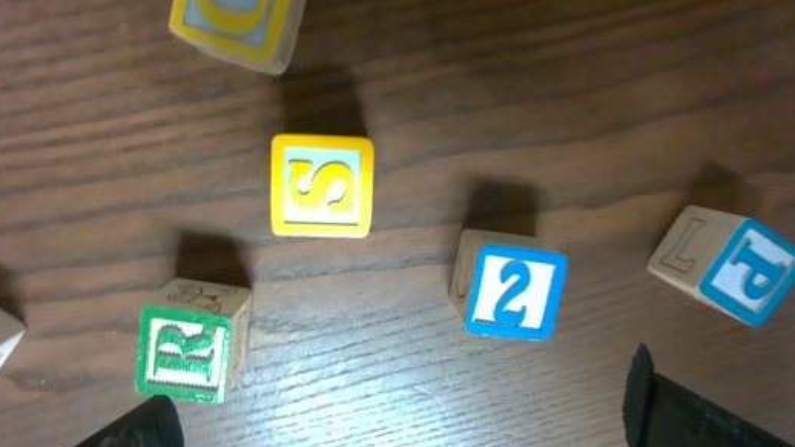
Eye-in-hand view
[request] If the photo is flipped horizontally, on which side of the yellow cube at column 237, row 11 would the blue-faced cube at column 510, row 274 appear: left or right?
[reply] left
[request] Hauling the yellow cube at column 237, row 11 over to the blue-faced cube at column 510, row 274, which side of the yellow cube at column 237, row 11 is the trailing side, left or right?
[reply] left
